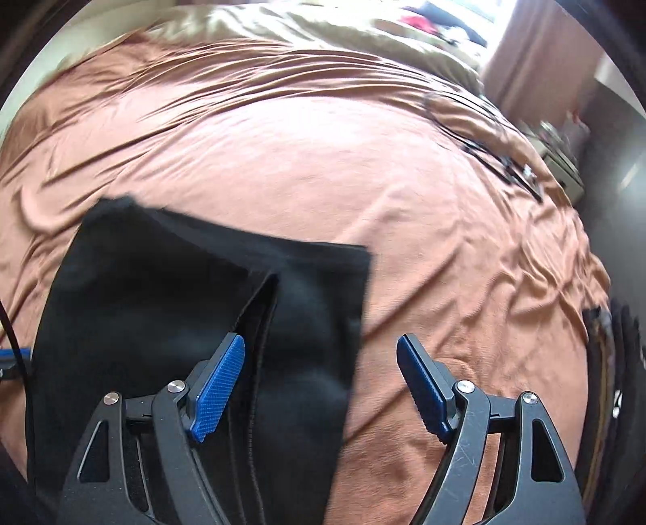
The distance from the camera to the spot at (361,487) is 12 cm.
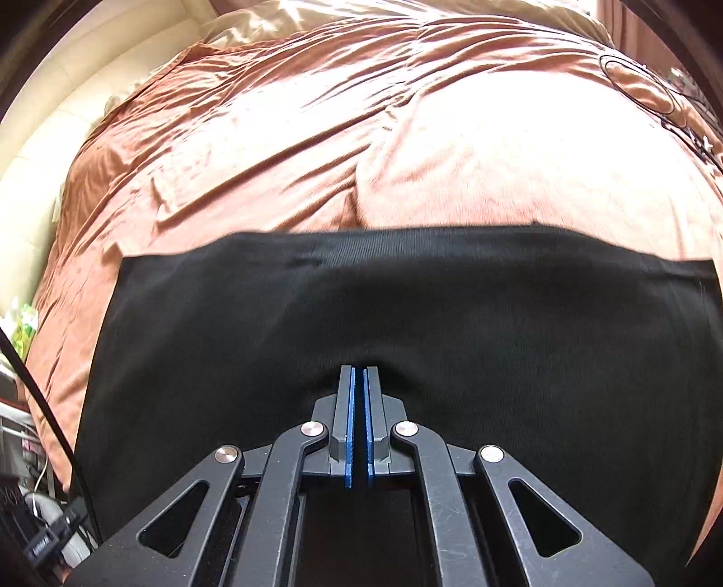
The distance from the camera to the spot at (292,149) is 21 cm.
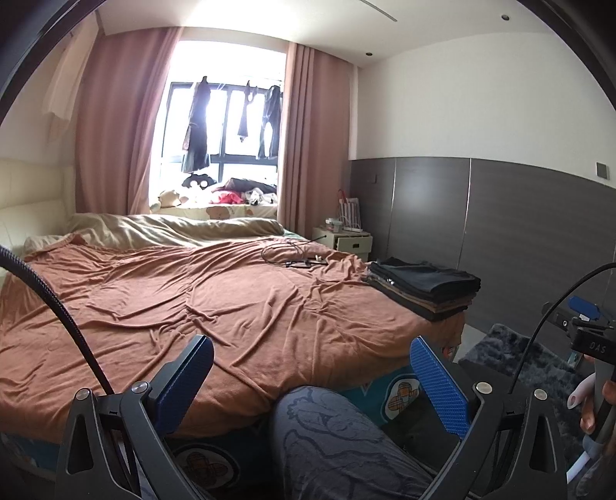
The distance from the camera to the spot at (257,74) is 189 cm.
